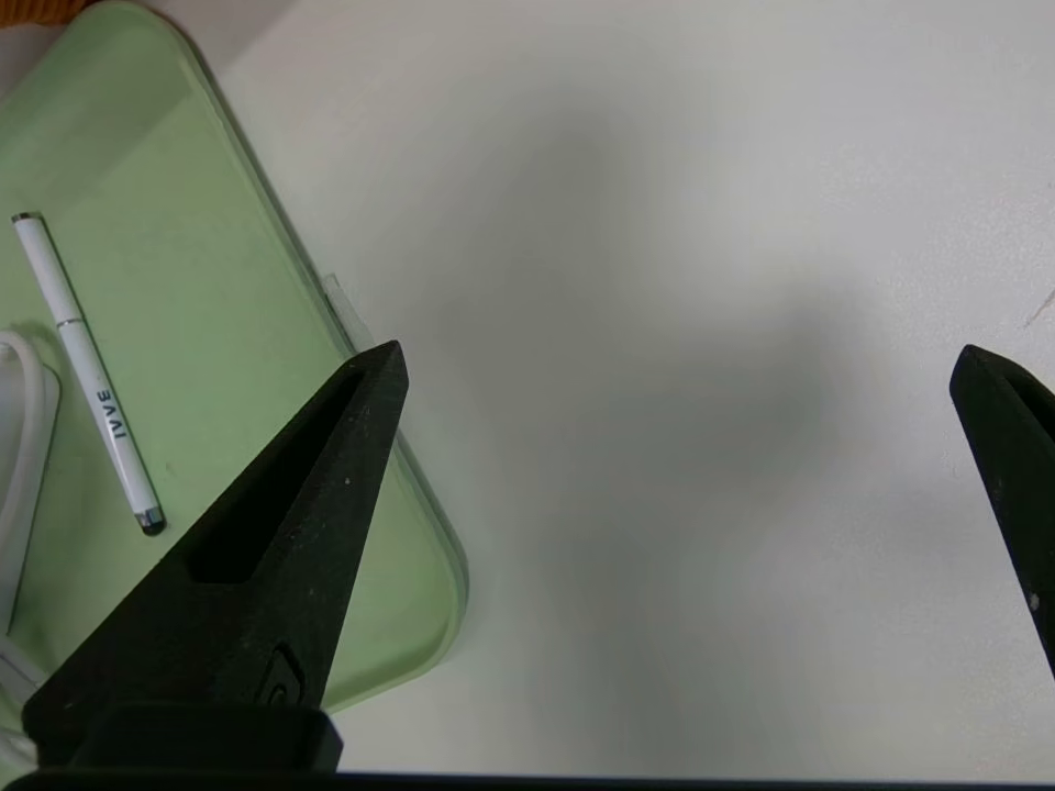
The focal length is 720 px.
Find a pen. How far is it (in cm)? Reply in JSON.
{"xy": [78, 344], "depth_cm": 28.5}
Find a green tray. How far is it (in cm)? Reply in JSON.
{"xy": [103, 149], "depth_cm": 27.6}
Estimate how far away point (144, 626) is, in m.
0.07
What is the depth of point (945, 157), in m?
0.19
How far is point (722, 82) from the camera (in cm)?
20.6
